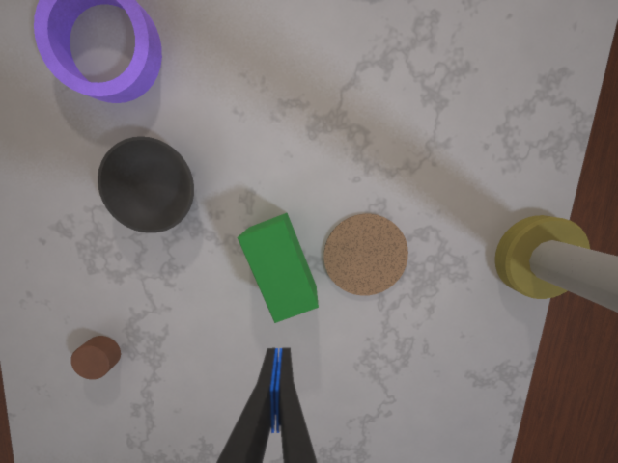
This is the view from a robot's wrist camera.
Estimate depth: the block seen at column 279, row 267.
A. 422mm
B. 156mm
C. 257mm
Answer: C
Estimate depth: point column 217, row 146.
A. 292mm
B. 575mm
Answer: A
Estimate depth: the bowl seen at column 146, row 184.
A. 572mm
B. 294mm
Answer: B
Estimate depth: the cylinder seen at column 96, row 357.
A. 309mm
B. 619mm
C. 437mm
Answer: A
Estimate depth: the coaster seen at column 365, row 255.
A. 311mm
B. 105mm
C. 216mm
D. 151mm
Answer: A
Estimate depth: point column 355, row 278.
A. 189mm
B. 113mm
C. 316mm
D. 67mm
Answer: C
